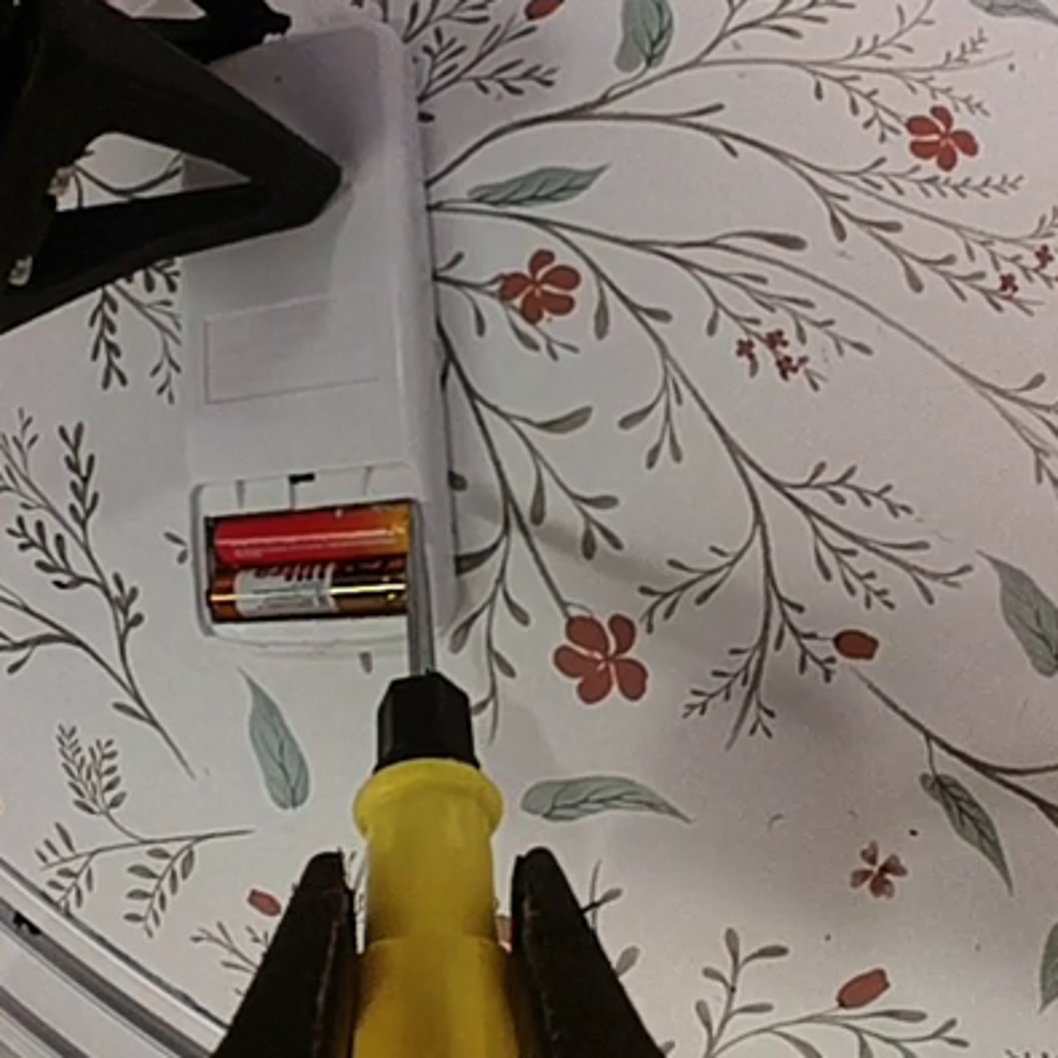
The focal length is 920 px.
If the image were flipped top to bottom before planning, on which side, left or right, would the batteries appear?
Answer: left
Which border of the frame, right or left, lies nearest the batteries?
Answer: left
